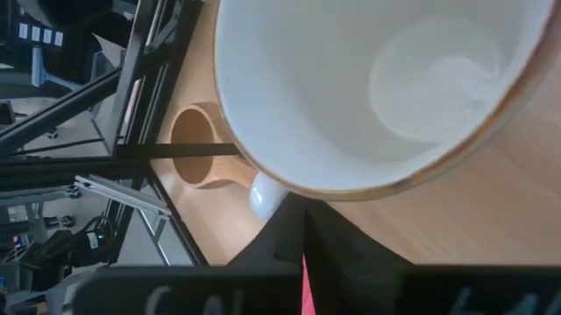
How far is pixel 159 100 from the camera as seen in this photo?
44.7cm

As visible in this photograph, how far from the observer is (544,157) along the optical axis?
0.135m

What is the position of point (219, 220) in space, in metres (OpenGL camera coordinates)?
(-0.082, -0.086, -0.382)

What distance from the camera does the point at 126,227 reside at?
23.08 inches

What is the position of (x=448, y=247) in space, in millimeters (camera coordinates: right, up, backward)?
(98, -53, -165)

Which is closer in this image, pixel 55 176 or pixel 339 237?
pixel 339 237

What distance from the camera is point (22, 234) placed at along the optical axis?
314.8 cm

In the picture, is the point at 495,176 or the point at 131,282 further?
the point at 495,176

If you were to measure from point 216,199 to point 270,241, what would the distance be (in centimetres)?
33.0

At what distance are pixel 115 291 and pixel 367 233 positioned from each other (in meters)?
0.053

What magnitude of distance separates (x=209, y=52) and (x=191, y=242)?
10.91 inches

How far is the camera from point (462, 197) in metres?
0.158

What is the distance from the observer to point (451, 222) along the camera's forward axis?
0.534 ft

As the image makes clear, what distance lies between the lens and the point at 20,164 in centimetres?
37.9

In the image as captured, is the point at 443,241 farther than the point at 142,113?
No

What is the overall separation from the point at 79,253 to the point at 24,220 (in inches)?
147.23

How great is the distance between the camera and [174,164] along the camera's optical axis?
1.061ft

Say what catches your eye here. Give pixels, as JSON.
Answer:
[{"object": "handle", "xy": [263, 197]}]
